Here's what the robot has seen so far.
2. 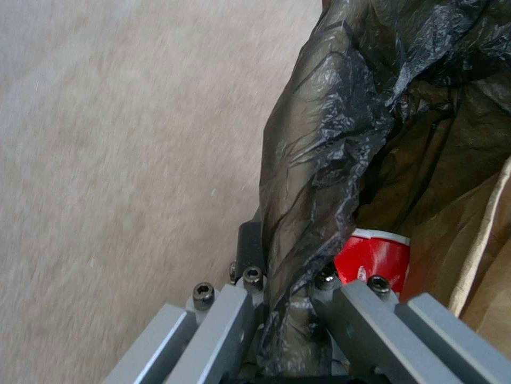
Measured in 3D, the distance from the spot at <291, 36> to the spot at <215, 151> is 30.3cm.
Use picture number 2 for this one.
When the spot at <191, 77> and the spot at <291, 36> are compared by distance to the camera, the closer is the spot at <191, 77>.
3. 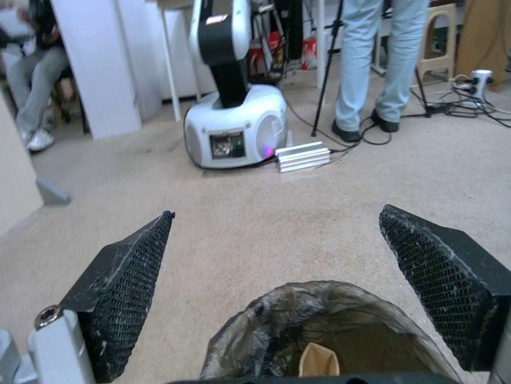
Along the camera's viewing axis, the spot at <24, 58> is 187.5cm out.
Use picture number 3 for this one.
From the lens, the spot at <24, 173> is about 113.3cm away.
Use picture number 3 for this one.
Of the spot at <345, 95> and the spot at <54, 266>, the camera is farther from the spot at <345, 95>.
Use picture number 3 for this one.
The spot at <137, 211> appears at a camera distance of 110.4cm.
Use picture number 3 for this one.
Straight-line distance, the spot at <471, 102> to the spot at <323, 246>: 127.9cm.
